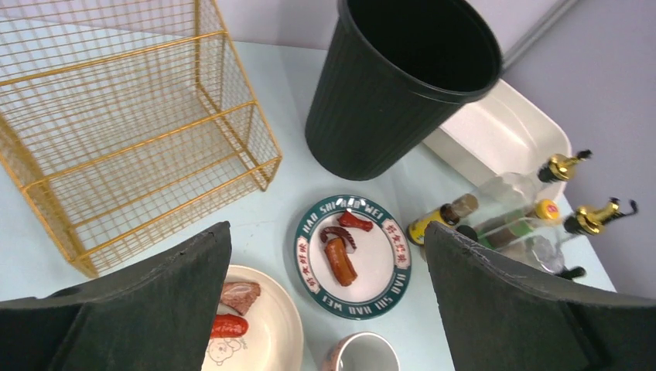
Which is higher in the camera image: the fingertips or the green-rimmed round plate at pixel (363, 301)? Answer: the fingertips
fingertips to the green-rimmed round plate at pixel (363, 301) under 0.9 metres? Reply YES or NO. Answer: YES
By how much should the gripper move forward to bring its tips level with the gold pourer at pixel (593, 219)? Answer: 0.130 metres
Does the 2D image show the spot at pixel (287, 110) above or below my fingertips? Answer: above
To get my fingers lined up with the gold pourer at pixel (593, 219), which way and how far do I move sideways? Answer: 0.302 metres to the right
